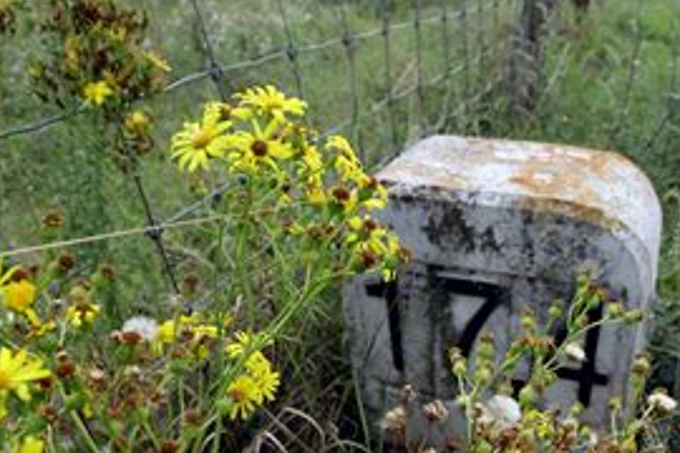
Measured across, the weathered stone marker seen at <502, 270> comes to 33.6 cm.
